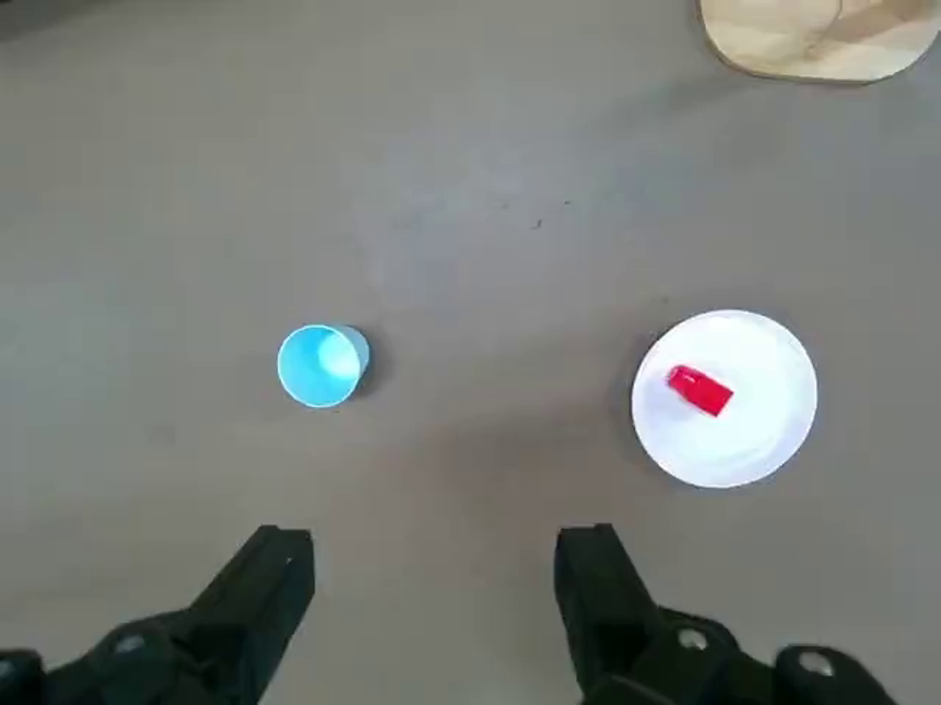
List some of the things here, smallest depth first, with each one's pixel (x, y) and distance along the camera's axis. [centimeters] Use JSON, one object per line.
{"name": "wooden board", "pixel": [818, 40], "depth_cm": 51.8}
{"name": "red plastic cap", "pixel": [705, 392], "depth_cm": 56.5}
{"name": "white plate", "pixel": [771, 413], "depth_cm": 58.0}
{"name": "blue cup", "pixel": [319, 366], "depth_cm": 59.2}

